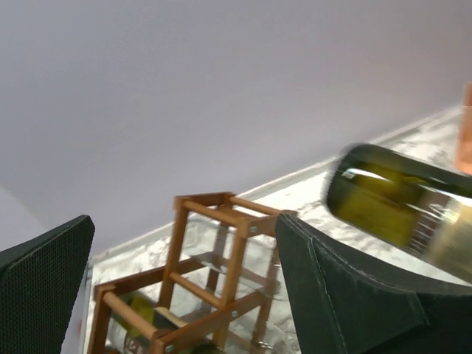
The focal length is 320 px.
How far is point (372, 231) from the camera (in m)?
0.252
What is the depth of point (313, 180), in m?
0.702
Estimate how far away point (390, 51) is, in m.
0.612
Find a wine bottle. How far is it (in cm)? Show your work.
Position in the image: (427, 208)
Edges: (412, 255), (440, 168)
Size in the image = sqrt((440 - 412)^2 + (255 - 168)^2) = 91 px
Physical size ≈ 6.5 cm
Depth = focal length * physical size / size in the image = 320 * 6.5 / 91 = 22.9 cm
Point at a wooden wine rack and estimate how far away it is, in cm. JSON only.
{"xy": [186, 203], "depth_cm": 44.2}
